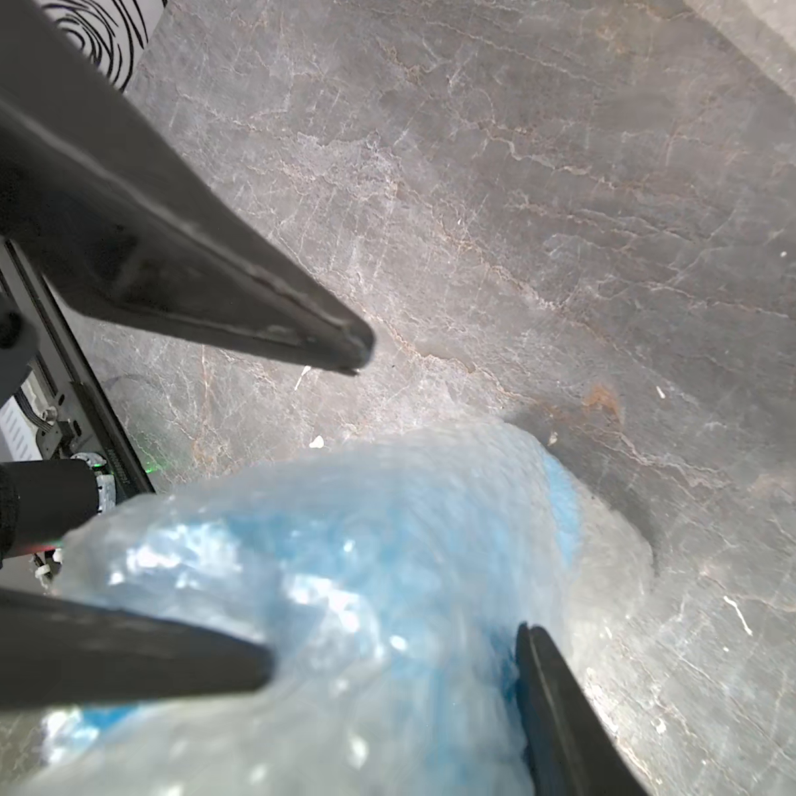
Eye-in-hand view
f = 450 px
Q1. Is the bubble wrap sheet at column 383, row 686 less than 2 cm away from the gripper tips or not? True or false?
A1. false

